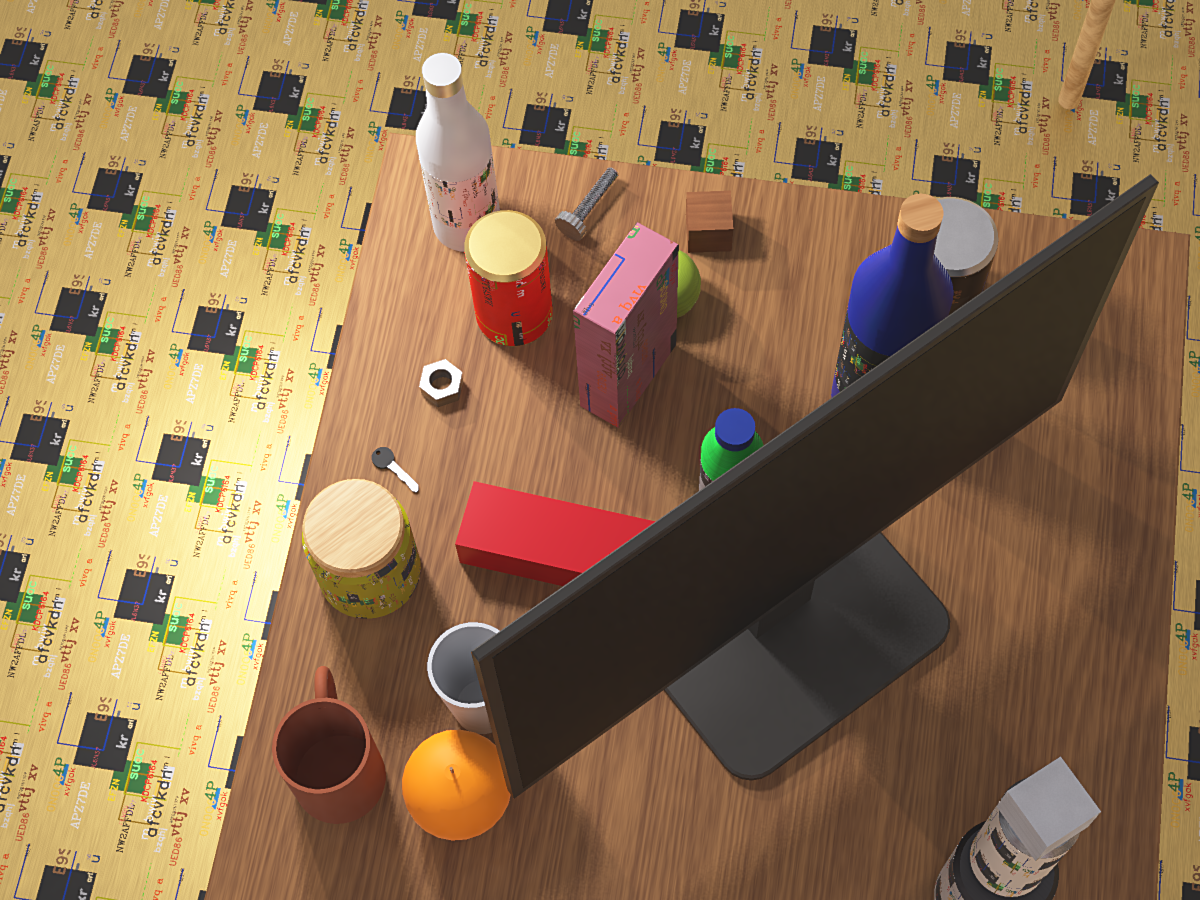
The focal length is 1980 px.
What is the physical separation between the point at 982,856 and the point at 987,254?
49.8 cm

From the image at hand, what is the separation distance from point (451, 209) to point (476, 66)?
3.437ft

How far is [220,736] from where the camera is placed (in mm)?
2295

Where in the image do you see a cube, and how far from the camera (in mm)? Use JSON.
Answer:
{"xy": [1048, 808], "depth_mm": 1231}

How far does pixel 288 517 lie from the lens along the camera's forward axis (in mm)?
2403

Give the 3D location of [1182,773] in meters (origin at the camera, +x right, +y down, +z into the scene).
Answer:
(0.661, 0.367, 2.252)

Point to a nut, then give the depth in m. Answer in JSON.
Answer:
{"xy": [439, 372], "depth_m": 1.669}

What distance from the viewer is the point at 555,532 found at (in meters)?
1.573

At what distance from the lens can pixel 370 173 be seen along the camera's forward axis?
259.7 centimetres

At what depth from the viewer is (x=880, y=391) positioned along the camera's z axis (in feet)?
4.009

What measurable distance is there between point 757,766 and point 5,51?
1680 mm

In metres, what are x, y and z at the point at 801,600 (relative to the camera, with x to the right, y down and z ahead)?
(0.159, 0.119, 1.563)

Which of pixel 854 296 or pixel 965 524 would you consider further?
pixel 965 524

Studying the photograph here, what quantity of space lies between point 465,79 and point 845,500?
4.695ft

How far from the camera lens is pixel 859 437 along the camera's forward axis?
1.271 metres

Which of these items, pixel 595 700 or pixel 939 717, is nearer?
pixel 595 700

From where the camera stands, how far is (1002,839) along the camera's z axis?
1280mm

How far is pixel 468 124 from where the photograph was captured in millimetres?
1579

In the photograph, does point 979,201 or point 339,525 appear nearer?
point 339,525
